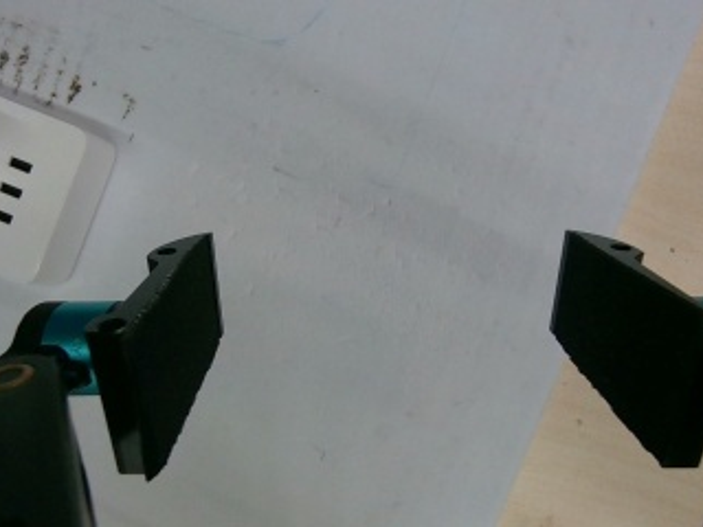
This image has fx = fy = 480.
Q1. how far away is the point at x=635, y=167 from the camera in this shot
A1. About 0.26 metres.

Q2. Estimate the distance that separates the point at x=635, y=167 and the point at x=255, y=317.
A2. About 0.22 metres.

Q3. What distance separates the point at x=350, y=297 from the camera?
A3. About 0.26 metres.

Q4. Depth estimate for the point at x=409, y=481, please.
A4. About 0.26 metres.

